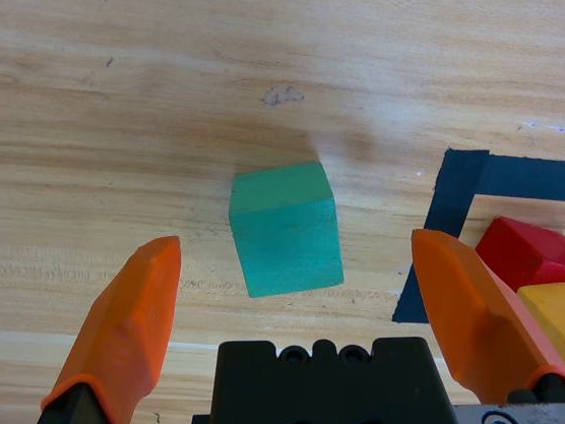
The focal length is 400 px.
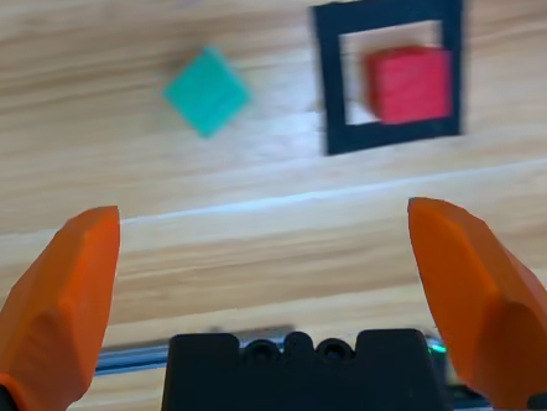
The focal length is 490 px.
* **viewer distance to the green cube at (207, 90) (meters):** 0.296
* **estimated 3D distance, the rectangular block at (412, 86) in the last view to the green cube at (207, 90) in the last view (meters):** 0.125
